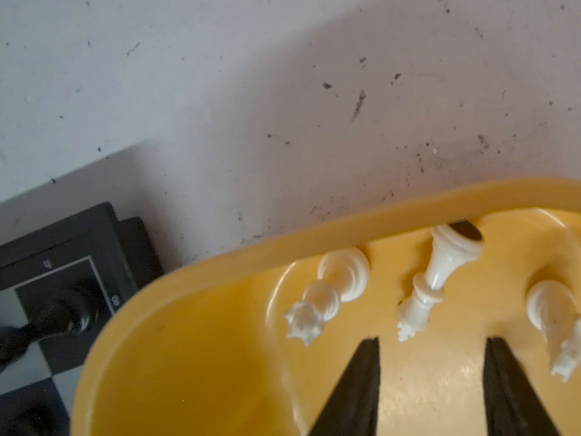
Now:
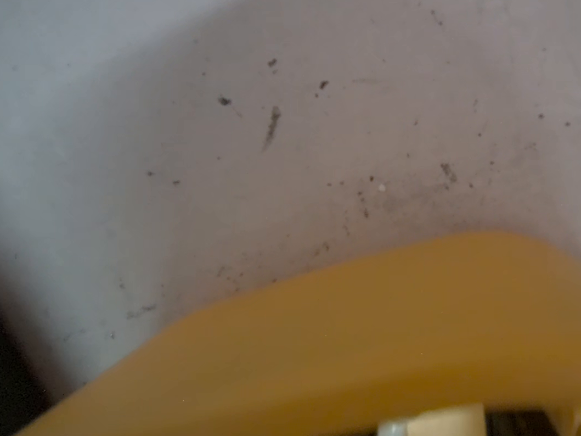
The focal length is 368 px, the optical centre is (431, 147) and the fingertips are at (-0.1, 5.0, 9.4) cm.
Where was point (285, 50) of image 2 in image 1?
[372, 51]
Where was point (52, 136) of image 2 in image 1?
[203, 107]
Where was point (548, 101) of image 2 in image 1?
[556, 92]
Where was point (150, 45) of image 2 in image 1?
[278, 45]
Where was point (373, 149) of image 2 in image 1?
[430, 123]
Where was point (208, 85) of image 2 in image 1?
[316, 74]
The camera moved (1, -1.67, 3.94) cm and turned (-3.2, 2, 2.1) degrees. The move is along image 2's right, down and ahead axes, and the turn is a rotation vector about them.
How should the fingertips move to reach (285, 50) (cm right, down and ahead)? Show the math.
Match in image 1: (372, 51)
Lens distortion: small
With the camera's turn undone = (372, 51) rotated by (3.2, -2, -2.1) degrees = (354, 31)
Disparity in x = 354 − 285 = 69 px
Pixels from centre = 354 − 431 = -77 px
Depth = (focal length × move right − pixels from centre × move ahead) / disparity = (368 × 1 − (-77) × 3.94) / 69 = (368 − (-303.38)) / 69 = 671.38 / 69 = 9.7 cm
Right of the camera ≈ -3.9 cm
Down from the camera ≈ -2.4 cm
Offset = (right, down, depth) − fingertips = (-3.9, -2.4, 9.7) − (-0.1, 5.0, 9.4) = (-3.8, -7.4, 0.3) cm
Between the fingers? no
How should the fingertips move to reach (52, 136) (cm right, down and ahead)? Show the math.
Match in image 1: (203, 107)
Lens distortion: small
With the camera's turn undone = (203, 107) rotated by (3.2, -2, -2.1) degrees = (181, 94)
Disparity in x = 181 − 52 = 129 px
Pixels from centre = 181 − 431 = -250 px
Depth = (focal length × move right − pixels from centre × move ahead) / disparity = (368 × 1 − (-250) × 3.94) / 129 = (368 − (-985)) / 129 = 1353 / 129 = 10.5 cm
Right of the camera = (x − centre x) × depth / focal length = (52 − 431) × 10.5 / 368 = -10.8 cm
Down from the camera = (y − centre y) × depth / focal length = (136 − 147) × 10.5 / 368 = -0.3 cm
Offset = (right, down, depth) − fingertips = (-10.8, -0.3, 10.5) − (-0.1, 5.0, 9.4) = (-10.7, -5.3, 1.1) cm
Between the fingers? no
